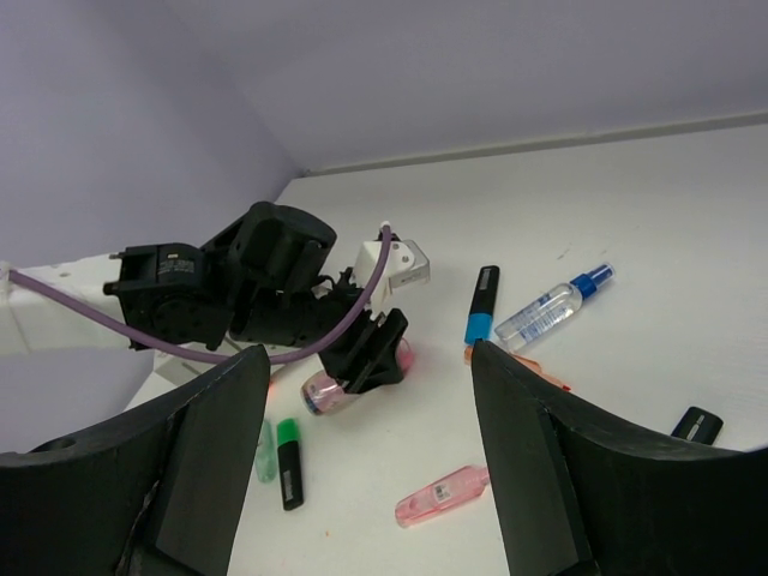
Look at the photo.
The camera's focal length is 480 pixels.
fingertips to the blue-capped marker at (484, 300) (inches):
15.5
